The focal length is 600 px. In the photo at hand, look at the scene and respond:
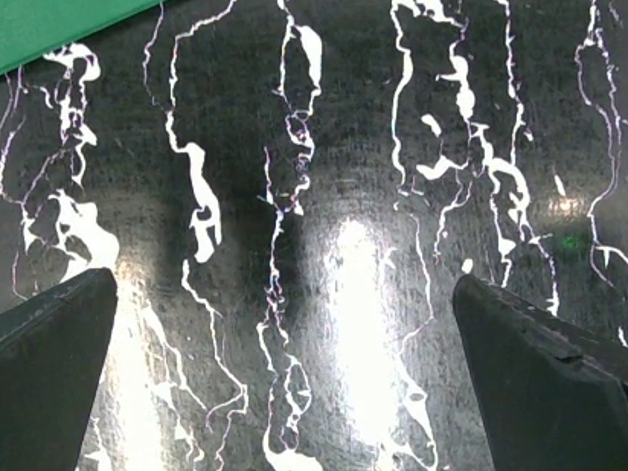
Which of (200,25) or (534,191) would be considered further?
(534,191)

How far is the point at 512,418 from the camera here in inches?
4.56

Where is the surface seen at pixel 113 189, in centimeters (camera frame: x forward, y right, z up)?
(25.7, -8.8, 2.0)

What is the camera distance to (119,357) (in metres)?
0.261

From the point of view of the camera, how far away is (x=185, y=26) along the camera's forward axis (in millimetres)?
257

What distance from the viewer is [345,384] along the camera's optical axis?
277 mm

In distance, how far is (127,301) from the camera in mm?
260

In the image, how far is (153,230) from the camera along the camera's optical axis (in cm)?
26.0

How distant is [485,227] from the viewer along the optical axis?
0.282m

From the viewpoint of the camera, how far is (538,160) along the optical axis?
0.932 ft

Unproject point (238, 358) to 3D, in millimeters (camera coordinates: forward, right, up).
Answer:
(269, -34, -55)

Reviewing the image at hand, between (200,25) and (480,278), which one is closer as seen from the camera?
(200,25)

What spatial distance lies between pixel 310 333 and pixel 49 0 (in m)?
0.184

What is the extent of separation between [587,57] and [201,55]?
18.3 cm

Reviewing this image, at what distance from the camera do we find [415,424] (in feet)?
0.930

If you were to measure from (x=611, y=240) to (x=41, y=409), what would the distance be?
0.887ft

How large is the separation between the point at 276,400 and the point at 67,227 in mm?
121

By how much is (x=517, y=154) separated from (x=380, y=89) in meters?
0.073

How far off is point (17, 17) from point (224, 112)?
0.095 meters

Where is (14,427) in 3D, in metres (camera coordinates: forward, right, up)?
(0.095, -0.049, -0.031)
